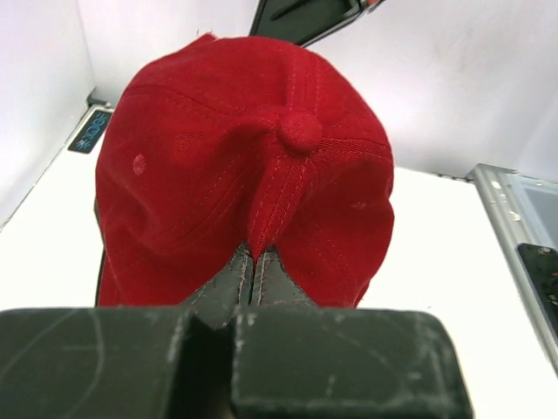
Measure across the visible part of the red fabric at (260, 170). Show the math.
Real size ≈ 13.1 cm
Endpoints: (97, 169), (392, 171)
Apparent size = √((392 - 97)² + (171 - 169)²) = 295 px
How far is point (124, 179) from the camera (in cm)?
14.3
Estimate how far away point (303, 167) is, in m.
0.13
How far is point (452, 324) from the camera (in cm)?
44.8
